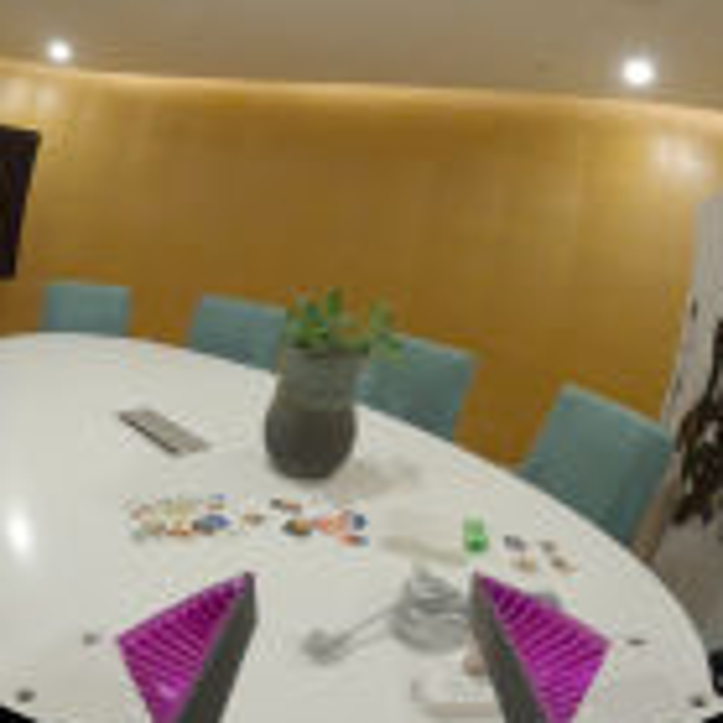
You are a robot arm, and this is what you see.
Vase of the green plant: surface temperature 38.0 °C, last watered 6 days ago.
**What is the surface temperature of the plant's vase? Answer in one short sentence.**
The vase's surface temperature is 38.0 °C.

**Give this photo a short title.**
Robot gripper over a meeting table

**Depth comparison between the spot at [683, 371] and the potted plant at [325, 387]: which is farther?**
spot at [683, 371]

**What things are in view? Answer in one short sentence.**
A white table with a plant in a dark vase, stickers, a coiled cable and a small green item is surrounded by teal chairs, with purple gripper fingers in front.

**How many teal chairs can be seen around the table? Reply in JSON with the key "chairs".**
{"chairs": 4}

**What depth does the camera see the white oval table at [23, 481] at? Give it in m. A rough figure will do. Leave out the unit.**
0.7

